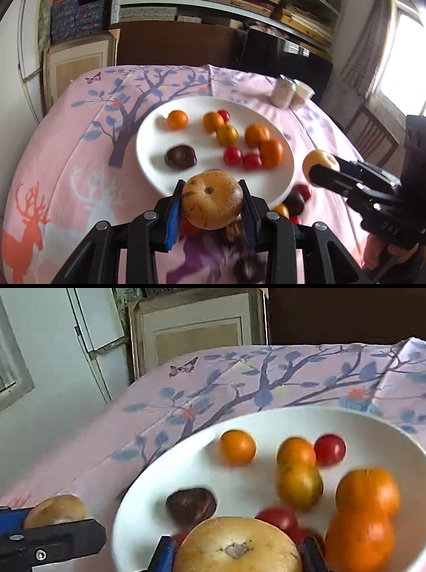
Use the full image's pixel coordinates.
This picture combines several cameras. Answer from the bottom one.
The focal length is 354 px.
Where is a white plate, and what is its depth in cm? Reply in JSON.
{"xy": [421, 461], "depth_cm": 25.0}
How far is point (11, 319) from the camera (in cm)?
104.4
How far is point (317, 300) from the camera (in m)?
1.075
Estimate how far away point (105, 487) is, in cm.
37.6
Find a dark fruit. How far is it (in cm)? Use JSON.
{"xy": [191, 505], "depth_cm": 28.1}
